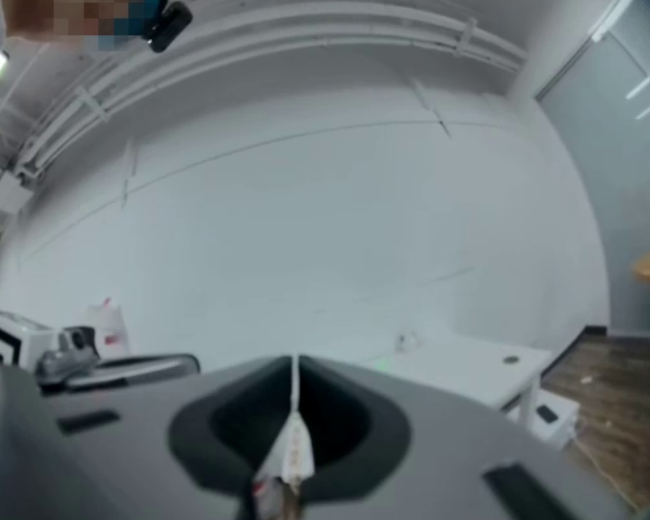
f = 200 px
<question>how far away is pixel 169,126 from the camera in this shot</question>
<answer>111.3 cm or so.</answer>
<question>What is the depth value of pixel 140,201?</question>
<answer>Roughly 98.9 cm.</answer>
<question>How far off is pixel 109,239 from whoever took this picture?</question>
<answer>Roughly 93.1 cm from the viewpoint.</answer>
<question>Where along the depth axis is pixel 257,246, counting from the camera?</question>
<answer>Roughly 101.3 cm.</answer>
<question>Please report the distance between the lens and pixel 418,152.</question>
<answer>117.3 cm or so.</answer>
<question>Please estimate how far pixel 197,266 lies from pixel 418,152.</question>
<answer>roughly 155.0 cm</answer>
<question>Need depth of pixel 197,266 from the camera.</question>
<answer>It's roughly 96.9 cm from the lens.</answer>
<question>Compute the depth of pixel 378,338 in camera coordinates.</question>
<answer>I'd say 100.0 cm.</answer>
